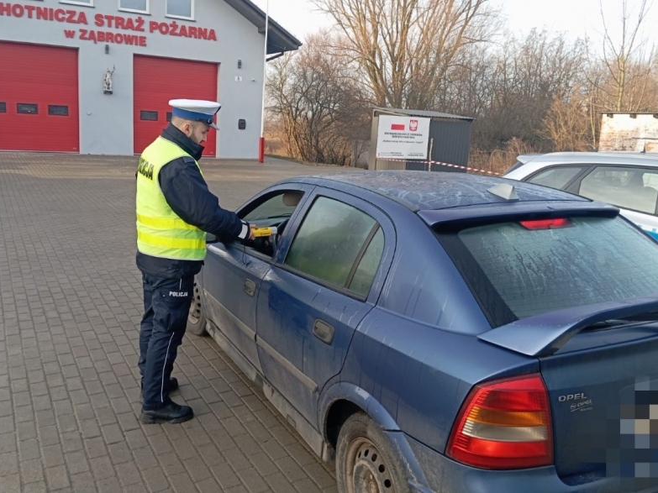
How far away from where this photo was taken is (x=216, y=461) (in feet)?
11.3

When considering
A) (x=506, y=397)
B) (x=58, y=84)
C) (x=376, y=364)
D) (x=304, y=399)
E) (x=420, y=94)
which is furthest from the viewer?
(x=420, y=94)

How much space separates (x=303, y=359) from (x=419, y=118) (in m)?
14.9

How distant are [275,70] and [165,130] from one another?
29338mm

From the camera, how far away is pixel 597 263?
2676 mm

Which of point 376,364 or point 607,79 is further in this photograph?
point 607,79

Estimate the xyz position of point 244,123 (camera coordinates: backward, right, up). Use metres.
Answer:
(-26.42, -3.75, 5.42)

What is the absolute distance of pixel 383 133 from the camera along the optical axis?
16592 millimetres

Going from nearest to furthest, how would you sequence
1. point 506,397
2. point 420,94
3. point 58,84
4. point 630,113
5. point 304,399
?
1. point 506,397
2. point 304,399
3. point 630,113
4. point 58,84
5. point 420,94

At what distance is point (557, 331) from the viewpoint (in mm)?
2079

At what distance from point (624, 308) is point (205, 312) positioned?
348 cm

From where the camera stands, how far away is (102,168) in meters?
20.0

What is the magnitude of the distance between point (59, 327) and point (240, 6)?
22.6m

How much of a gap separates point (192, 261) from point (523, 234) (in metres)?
1.98

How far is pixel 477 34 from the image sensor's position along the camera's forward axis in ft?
109

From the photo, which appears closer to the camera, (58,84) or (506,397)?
(506,397)

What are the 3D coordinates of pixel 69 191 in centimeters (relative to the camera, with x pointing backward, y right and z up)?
(-1474, -643, 137)

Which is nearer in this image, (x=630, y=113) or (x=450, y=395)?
(x=450, y=395)

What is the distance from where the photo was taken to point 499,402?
6.82 feet

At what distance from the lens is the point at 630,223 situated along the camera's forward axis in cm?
315

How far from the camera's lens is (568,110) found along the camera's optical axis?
81.4ft

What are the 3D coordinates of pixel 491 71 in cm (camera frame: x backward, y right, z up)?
(-3451, 928, 1001)

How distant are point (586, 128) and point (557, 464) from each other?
80.7 feet
